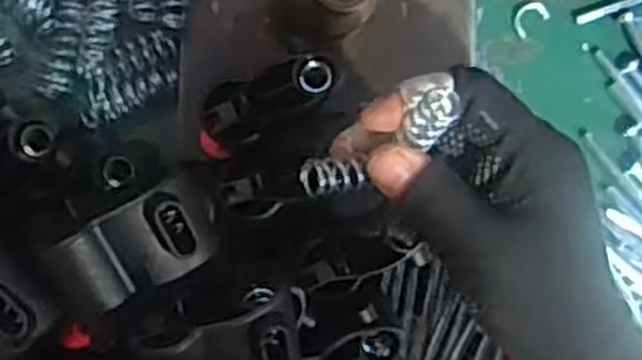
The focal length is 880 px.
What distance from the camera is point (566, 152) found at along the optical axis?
0.322 metres

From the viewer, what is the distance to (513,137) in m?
0.321

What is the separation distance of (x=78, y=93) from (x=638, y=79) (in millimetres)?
283

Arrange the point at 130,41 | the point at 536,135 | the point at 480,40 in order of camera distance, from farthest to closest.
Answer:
the point at 480,40 > the point at 130,41 > the point at 536,135

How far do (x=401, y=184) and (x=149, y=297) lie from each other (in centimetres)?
10.5

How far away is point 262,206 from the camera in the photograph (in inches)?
14.97

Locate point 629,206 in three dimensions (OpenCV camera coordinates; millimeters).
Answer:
(159, 14, 457)

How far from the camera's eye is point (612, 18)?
46.2 centimetres

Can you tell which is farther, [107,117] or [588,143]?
[588,143]

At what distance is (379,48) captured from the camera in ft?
1.404

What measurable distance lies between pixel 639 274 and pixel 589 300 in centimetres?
13.8

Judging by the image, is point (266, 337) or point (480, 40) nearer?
point (266, 337)

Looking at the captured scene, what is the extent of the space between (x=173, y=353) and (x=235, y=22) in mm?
166

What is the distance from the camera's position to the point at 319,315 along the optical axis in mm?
386

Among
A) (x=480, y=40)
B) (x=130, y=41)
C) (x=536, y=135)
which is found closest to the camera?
(x=536, y=135)

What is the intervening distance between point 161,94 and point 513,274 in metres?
0.184

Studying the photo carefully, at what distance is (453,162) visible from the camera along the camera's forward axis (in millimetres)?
326

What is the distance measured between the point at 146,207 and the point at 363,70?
5.71 inches

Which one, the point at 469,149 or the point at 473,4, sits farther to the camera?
the point at 473,4

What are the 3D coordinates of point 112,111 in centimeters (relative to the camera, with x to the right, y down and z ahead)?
(-9.8, -3.2, 40.8)

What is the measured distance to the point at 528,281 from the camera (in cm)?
32.7

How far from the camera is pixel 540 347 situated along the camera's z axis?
33.1 centimetres

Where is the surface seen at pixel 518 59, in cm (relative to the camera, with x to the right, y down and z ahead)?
(10.3, -6.3, 45.6)
